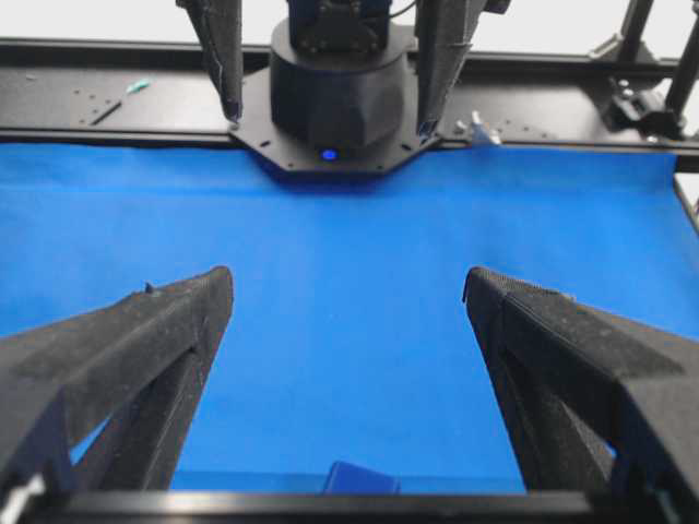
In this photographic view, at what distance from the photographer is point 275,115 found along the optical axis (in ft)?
2.077

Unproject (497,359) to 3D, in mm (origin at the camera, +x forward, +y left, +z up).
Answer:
(144, -33, -21)

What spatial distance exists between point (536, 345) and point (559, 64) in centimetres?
70.7

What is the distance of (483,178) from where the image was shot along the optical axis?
0.618 metres

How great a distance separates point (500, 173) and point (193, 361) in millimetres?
517

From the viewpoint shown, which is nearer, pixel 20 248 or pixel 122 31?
pixel 20 248

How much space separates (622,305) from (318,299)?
0.755 feet

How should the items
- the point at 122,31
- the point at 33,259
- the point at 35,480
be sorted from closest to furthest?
the point at 35,480
the point at 33,259
the point at 122,31

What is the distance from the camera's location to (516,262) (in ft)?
1.818

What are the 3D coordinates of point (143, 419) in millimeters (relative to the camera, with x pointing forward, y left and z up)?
(132, 37, -31)

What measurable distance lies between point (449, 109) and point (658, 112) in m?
0.208

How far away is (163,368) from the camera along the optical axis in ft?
0.405

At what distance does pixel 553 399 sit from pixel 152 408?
77 millimetres

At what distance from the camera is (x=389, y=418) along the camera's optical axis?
44.9 cm

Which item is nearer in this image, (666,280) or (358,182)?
(666,280)

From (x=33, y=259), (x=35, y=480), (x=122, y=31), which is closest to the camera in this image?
(x=35, y=480)

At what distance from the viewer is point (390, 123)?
2.047 feet

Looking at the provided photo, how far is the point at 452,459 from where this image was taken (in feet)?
1.410

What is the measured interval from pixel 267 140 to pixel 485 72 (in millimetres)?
283

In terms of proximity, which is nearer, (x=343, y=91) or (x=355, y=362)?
(x=355, y=362)

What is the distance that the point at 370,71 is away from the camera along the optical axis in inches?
22.58

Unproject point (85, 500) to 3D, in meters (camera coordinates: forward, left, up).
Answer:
(0.093, 0.034, -0.033)

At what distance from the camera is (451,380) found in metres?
0.472
